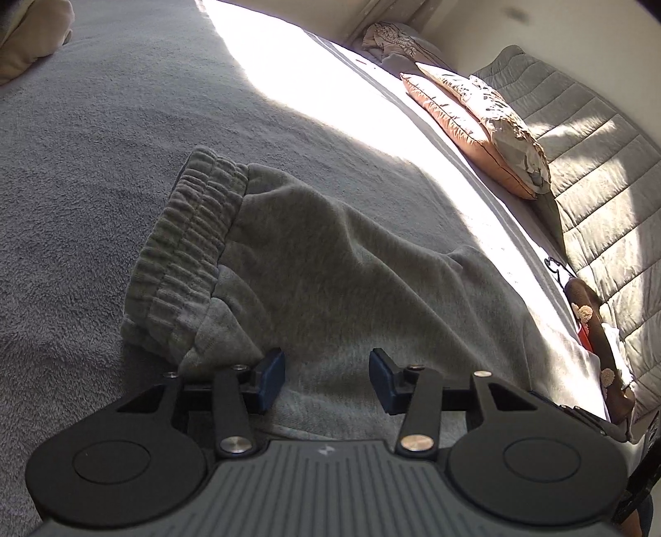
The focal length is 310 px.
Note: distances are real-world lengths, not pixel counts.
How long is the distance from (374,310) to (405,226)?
0.603 ft

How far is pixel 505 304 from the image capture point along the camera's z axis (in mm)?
297

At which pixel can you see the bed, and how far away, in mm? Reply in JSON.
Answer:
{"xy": [83, 174], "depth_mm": 157}

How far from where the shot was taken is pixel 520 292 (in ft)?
1.418

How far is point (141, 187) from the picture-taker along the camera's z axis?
7.08 inches

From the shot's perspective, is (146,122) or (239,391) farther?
(146,122)

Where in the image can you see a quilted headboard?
(598, 174)

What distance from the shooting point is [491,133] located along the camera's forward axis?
0.710 meters

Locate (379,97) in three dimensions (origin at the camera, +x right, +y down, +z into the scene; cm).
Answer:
(14.6, -49.1, 71.6)

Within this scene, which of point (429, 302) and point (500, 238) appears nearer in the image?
point (429, 302)

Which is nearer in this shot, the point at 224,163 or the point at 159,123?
the point at 224,163

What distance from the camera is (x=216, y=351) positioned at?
10.9 centimetres

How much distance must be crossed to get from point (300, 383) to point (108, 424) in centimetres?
10.5

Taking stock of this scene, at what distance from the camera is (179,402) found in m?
0.078

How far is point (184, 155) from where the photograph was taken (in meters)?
0.219

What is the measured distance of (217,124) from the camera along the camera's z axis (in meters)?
0.267

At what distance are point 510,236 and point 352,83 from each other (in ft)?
1.780

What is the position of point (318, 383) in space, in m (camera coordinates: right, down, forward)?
(-0.004, 0.055, 0.155)

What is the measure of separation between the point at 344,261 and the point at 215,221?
0.077 meters
